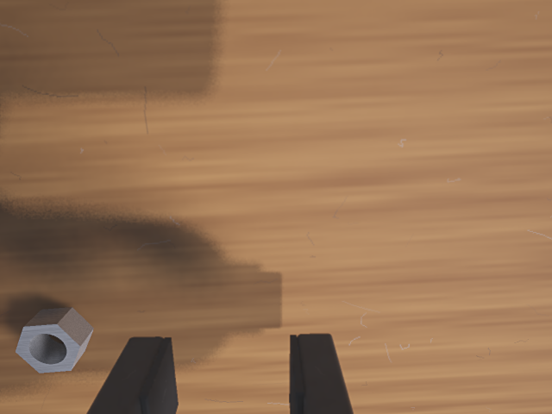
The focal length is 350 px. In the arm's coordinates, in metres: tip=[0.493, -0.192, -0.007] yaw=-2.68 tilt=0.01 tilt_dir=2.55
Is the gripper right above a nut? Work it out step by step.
Nut: pixel (50, 349)
Spot straight below the gripper: (240, 302)
Error right in the image: about -0.069 m
Error up in the image: about -0.016 m
Image right, in the arm's axes = (cos(yaw), sin(yaw)) = (cos(-2.68), sin(-2.68)) = (-0.895, -0.445)
Image up, in the arm's axes = (-sin(yaw), cos(yaw)) = (0.445, -0.895)
Move = error right * image right + error up * image up = -0.069 * (-0.895, -0.445) + (-0.016) * (0.445, -0.895) = (0.055, 0.045) m
Target = tip + move = (0.493, -0.192) + (0.055, 0.045) = (0.548, -0.147) m
Length of the move = sqrt(0.055^2 + 0.045^2) = 0.071 m
Lined up (within 0.02 m)? 0.071 >= 0.02, so no
